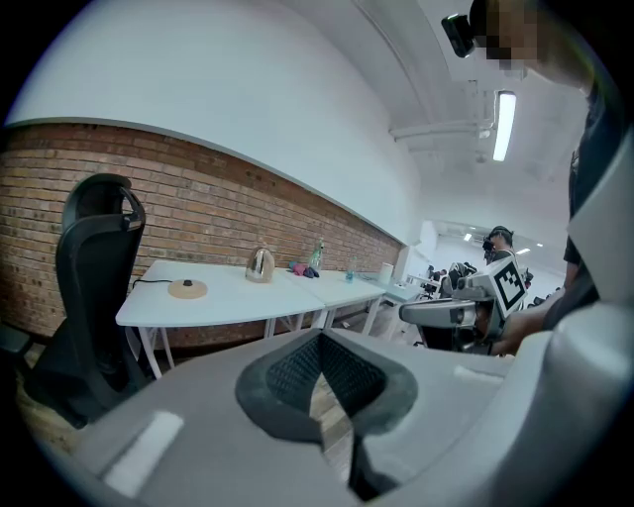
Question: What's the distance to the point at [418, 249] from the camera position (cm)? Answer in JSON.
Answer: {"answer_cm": 377.9}

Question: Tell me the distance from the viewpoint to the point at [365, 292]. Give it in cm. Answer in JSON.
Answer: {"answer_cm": 108.0}

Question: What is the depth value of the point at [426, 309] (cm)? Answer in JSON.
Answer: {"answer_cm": 17.7}

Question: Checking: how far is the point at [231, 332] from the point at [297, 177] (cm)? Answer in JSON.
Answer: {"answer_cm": 128.6}

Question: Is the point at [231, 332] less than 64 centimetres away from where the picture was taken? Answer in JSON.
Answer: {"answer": false}

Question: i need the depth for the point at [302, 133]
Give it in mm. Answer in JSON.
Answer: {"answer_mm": 918}

